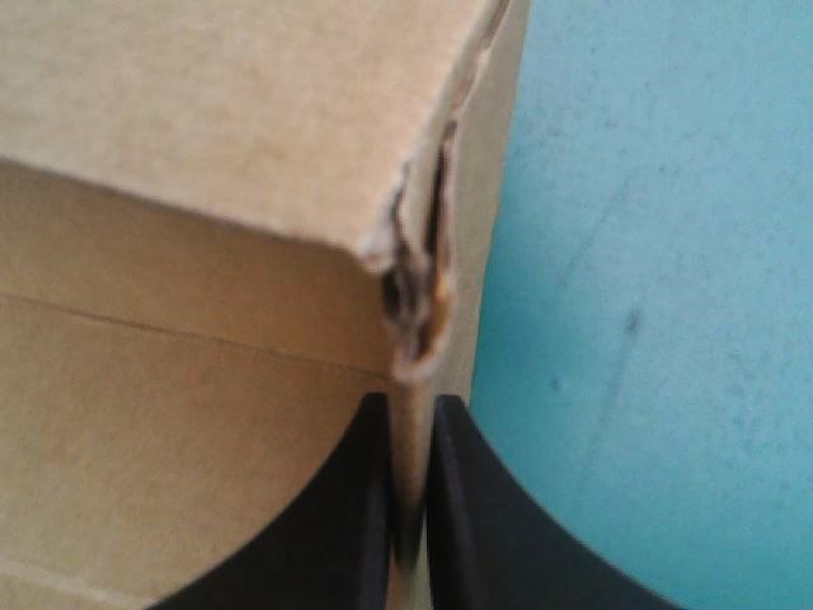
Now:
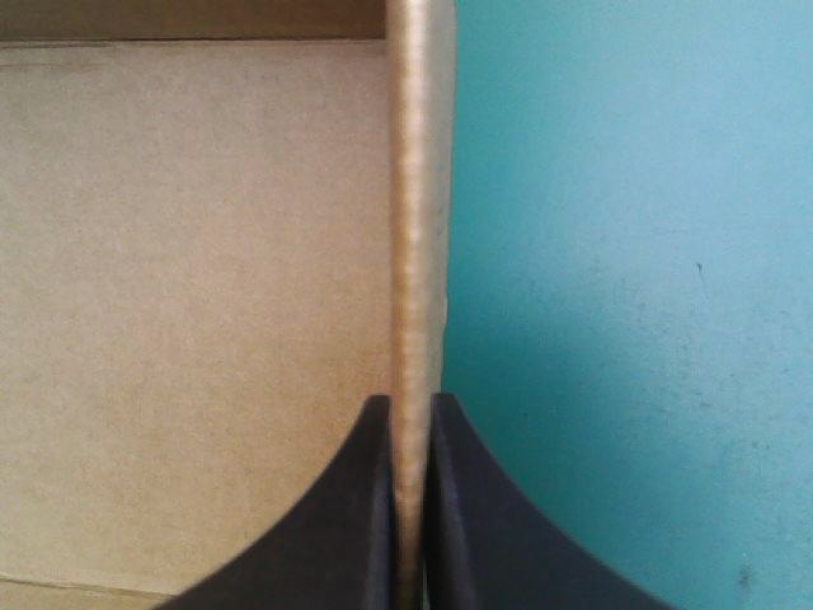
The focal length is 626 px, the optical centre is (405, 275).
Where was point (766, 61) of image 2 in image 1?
out of view
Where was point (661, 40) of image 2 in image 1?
out of view
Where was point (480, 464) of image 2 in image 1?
on the gripper
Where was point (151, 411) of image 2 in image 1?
out of view
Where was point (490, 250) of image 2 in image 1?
out of view
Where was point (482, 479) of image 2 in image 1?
on the gripper
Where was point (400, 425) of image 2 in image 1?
moved
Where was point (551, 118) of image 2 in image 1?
out of view
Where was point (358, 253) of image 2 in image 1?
out of view
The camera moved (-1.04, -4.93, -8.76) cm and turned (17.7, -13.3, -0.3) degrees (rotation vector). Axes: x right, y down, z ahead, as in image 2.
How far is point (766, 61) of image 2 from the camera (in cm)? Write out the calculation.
Match in image 1: out of view, so can't triangulate
Depth by eye ≈ 34.0 cm
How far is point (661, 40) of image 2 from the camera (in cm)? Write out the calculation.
Match in image 1: out of view, so can't triangulate
Depth by eye ≈ 36.4 cm
